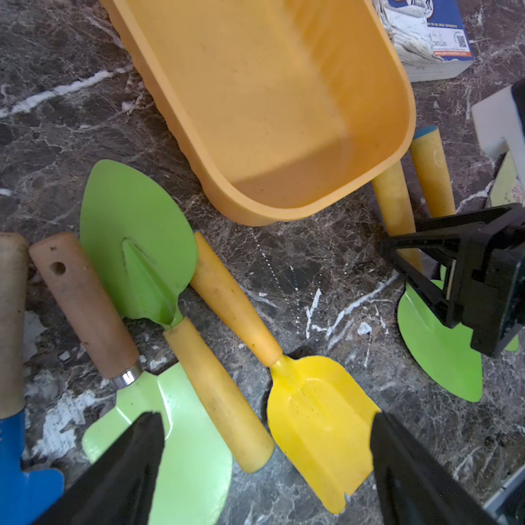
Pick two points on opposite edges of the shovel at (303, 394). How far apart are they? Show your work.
Real span ≈ 18.5 cm
Edges: (199, 257), (366, 477)
Span in pixels = √((366 − 199)² + (477 − 257)²) = 276 px
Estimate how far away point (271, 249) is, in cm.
23.1
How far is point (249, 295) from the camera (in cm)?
22.1
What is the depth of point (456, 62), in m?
0.295
